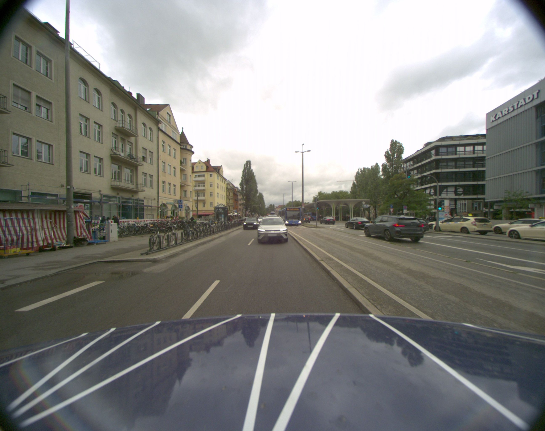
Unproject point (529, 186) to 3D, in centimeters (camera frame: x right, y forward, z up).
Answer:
(3810, 2848, 468)

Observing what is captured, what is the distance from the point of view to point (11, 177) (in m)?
14.8

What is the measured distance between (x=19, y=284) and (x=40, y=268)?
1.78m

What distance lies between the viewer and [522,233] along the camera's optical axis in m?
12.7

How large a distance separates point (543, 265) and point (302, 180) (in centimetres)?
3281

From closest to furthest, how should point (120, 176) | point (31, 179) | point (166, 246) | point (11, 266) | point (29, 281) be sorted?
1. point (29, 281)
2. point (11, 266)
3. point (166, 246)
4. point (31, 179)
5. point (120, 176)

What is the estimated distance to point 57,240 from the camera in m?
9.48

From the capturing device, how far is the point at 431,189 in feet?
179

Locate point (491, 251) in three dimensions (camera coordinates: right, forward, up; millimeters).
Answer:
(10743, 9433, -1661)

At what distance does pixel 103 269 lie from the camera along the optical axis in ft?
20.9

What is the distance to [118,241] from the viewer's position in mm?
12730

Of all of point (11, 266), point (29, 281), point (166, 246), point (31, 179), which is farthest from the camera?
point (31, 179)

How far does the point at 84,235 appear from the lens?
10722 mm

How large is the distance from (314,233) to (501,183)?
39507 mm

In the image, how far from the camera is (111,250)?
963 cm

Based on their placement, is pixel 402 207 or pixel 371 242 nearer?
pixel 371 242

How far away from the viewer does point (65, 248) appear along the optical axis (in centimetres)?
946

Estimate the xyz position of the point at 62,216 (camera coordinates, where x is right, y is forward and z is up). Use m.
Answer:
(-10.87, 9.88, 0.05)

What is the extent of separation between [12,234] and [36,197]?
1186 centimetres

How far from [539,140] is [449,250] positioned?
118 feet

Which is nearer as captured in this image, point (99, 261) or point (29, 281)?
point (29, 281)

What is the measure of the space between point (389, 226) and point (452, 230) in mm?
12188
